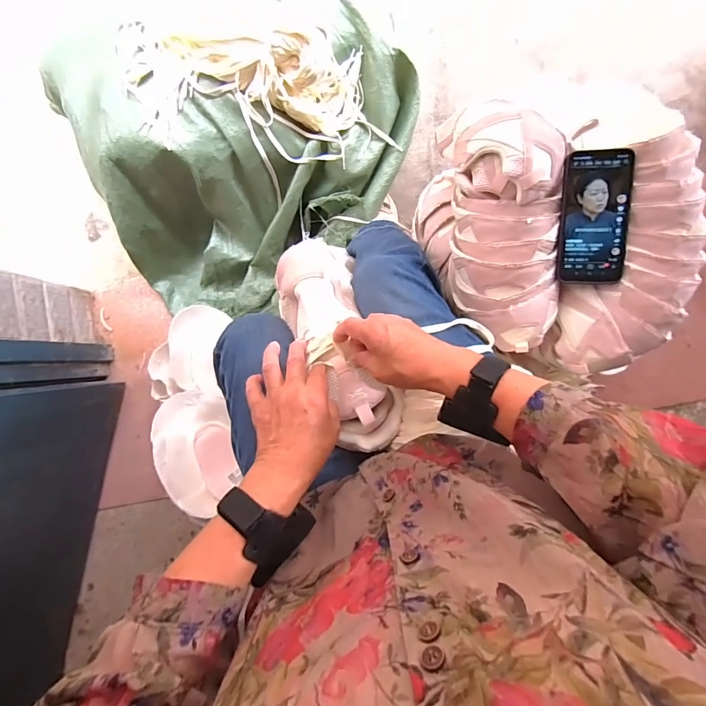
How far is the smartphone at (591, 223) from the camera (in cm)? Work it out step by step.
Edge pixels: (601, 149), (588, 284)
True span across the view: about 17.3 cm
Apparent span = sqrt((601 - 588)^2 + (284 - 149)^2) = 136 px
Focal length: about 390 px
Distance = focal length * true span / apparent span = 390 * 17.3 / 136 = 49.6 cm
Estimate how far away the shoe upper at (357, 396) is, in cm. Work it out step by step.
Edge pixels: (299, 242), (377, 451)
True span across the view: about 26.9 cm
Apparent span = sqrt((377 - 299)^2 + (451 - 242)^2) = 223 px
Distance = focal length * true span / apparent span = 390 * 26.9 / 223 = 47.0 cm
